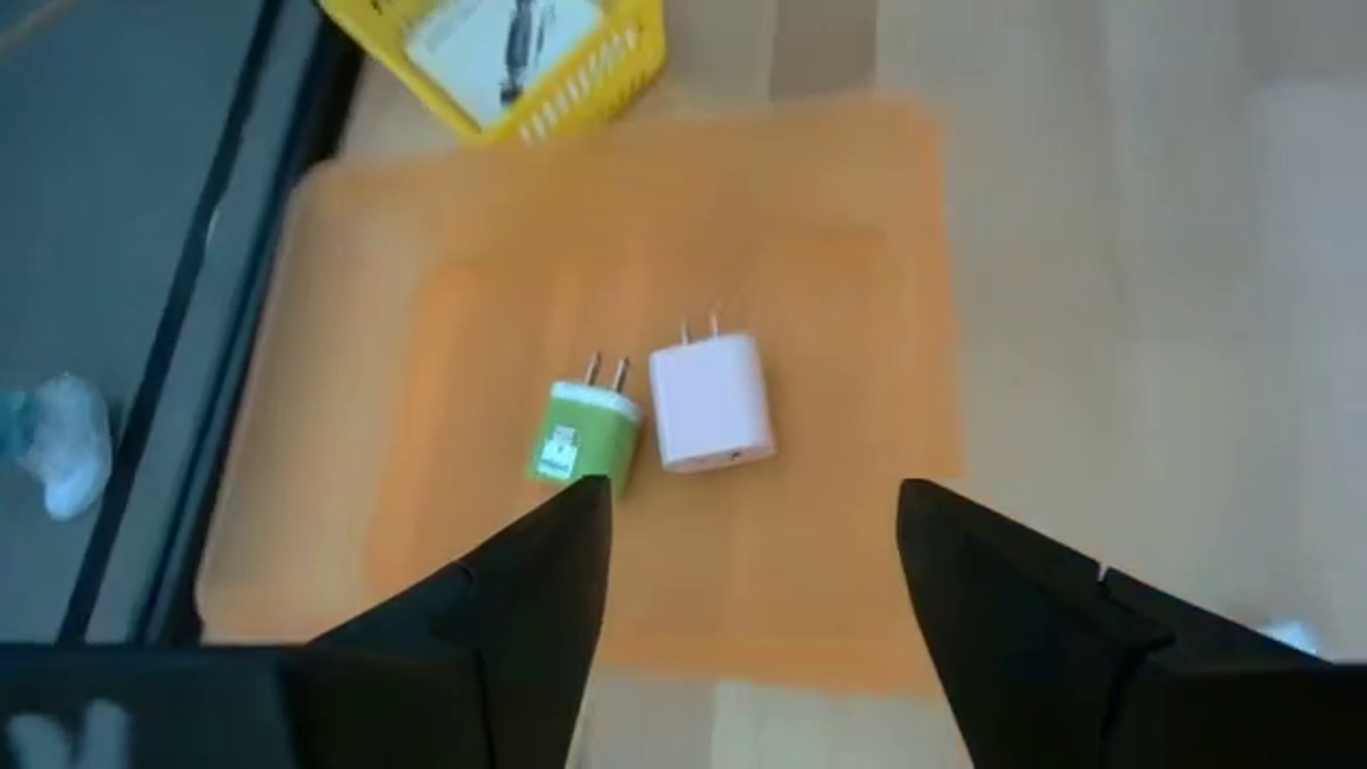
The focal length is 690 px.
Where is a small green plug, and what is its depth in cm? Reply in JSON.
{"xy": [586, 434], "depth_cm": 25.1}
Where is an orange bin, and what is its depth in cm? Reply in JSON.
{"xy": [428, 278], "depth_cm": 32.7}
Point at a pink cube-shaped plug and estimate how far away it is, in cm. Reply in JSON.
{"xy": [710, 402], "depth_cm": 24.7}
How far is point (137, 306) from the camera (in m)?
0.376
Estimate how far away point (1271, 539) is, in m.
0.213
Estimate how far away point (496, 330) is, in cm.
31.3
